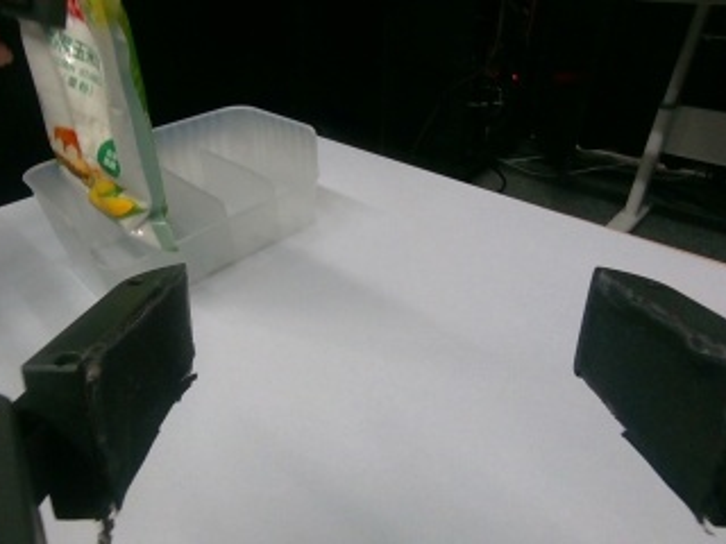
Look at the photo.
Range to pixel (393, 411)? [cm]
31.8 centimetres.
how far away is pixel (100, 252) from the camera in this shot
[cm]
45.8 centimetres.
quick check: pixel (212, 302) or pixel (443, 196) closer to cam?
Pixel (212, 302).
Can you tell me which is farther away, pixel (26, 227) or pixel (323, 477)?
Pixel (26, 227).
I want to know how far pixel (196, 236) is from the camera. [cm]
39.4 centimetres.
